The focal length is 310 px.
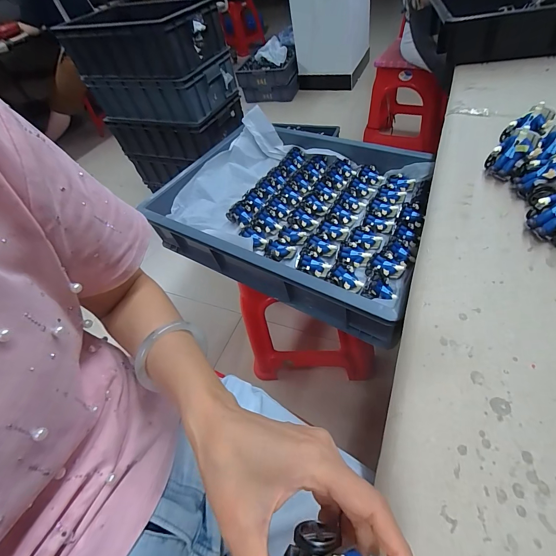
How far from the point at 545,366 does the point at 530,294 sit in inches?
2.87

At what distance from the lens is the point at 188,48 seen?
116.6cm

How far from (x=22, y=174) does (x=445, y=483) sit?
13.52 inches

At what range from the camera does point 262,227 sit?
653 millimetres

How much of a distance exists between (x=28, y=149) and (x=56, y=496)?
24.9 centimetres

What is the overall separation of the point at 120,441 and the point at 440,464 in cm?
26.2

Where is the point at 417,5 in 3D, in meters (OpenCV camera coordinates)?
(0.563, -1.102, 1.099)

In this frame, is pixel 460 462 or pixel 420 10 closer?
pixel 460 462

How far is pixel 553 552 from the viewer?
194 mm

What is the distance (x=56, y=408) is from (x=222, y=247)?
0.376 metres

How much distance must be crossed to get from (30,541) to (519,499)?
1.102 ft

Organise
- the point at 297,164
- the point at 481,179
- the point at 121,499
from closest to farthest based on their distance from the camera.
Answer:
1. the point at 121,499
2. the point at 481,179
3. the point at 297,164

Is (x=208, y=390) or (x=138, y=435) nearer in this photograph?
(x=208, y=390)

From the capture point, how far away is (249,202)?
707 millimetres

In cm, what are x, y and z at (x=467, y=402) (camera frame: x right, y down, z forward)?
(15.4, 9.8, 24.7)

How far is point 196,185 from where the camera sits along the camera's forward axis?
792 millimetres

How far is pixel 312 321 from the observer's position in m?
1.103

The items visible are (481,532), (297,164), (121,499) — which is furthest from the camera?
(297,164)

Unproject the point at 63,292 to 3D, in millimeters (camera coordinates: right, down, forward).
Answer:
(-165, 9, 255)

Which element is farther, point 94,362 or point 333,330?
point 333,330

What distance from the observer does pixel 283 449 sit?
19.3 cm

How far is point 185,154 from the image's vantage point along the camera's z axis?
1.407m

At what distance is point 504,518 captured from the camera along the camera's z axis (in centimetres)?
20.8
